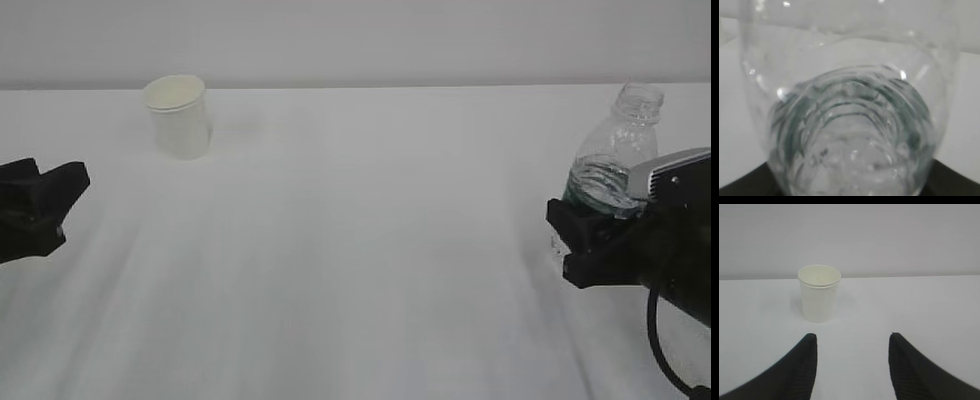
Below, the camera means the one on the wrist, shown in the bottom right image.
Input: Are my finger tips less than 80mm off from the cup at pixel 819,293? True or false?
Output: False
